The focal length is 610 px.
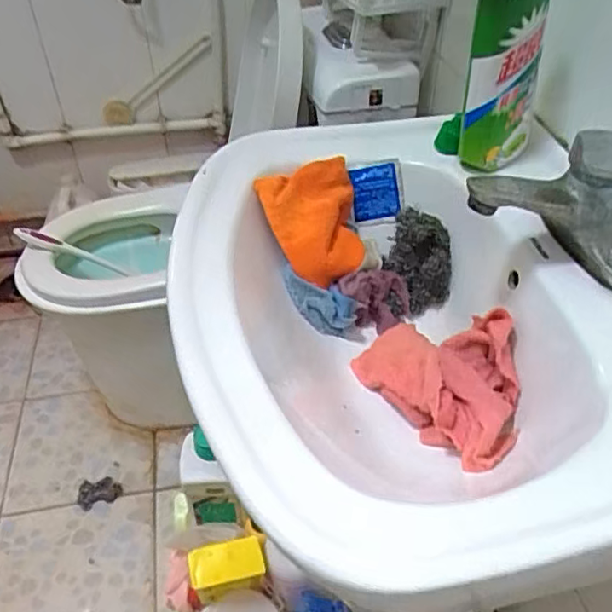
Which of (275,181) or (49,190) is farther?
(49,190)

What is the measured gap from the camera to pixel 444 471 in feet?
1.606

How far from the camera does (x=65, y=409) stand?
137.1 centimetres

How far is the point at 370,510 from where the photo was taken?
340mm

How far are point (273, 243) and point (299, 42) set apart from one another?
45.7 centimetres

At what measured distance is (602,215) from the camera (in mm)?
461

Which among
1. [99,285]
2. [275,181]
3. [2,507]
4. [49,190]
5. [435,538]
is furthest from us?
[49,190]

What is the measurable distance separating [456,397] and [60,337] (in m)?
1.260

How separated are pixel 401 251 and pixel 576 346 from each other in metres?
0.217

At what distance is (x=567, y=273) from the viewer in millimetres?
489

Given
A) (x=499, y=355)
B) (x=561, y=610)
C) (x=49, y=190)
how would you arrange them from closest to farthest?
(x=499, y=355) < (x=561, y=610) < (x=49, y=190)

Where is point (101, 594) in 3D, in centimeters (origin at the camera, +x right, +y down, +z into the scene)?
(-36.3, 51.1, 107.5)

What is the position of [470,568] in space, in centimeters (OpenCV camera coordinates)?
(8.3, 13.1, 30.4)

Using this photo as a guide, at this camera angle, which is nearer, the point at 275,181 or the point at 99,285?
the point at 275,181

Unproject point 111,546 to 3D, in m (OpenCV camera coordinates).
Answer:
(-0.366, 0.452, 1.140)

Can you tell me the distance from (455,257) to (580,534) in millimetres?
349

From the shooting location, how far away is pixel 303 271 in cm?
59.3

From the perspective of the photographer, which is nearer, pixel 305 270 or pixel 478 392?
pixel 478 392

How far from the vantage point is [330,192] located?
61.7 cm

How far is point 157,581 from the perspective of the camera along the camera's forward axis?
1093 millimetres

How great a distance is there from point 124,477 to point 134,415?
0.445ft

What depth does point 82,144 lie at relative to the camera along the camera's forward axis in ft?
5.209

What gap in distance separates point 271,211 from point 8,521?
3.153 ft
